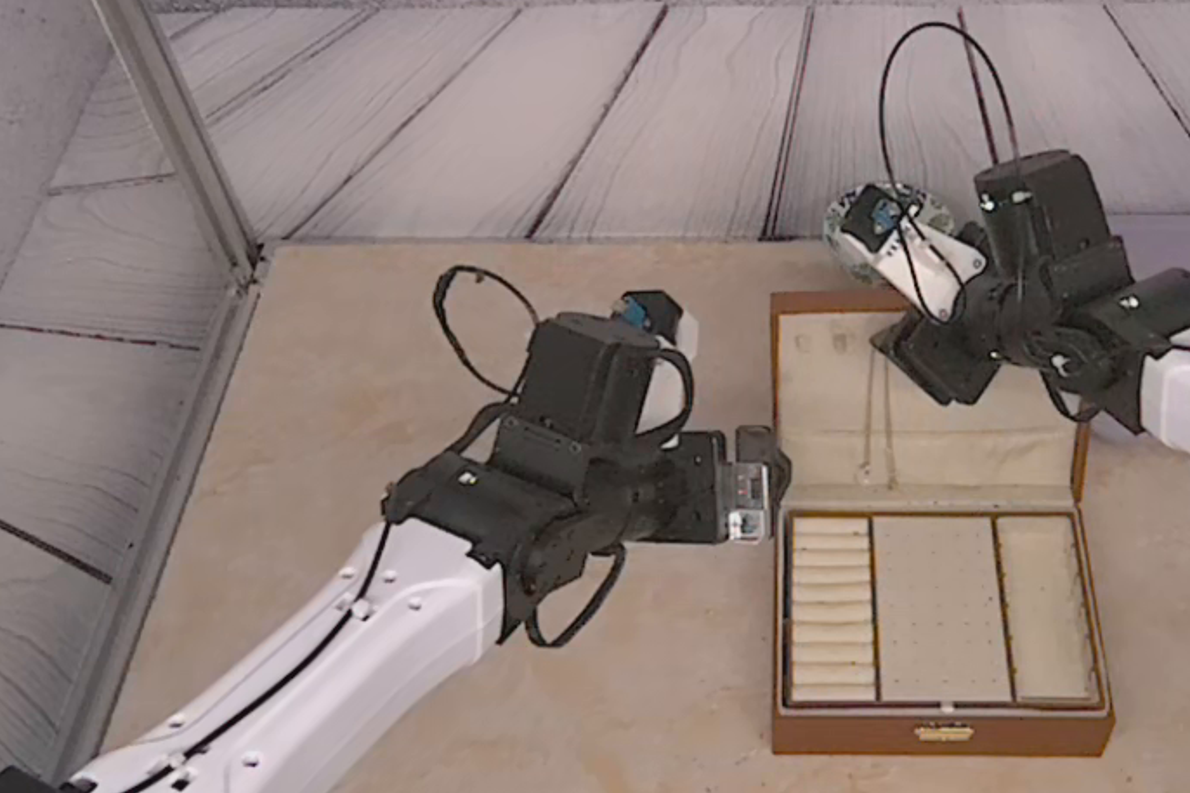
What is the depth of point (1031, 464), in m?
0.98
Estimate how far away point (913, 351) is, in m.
0.82
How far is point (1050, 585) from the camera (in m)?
0.95
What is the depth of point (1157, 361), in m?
0.64
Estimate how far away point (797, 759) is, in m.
0.91
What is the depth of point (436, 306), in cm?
67.3
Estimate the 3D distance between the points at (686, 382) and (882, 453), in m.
0.32
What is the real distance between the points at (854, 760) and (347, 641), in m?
0.48
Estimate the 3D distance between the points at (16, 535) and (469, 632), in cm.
53.7
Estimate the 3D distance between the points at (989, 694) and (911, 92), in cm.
52.6
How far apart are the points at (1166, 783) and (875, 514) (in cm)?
27.1
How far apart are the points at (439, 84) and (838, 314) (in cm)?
46.0
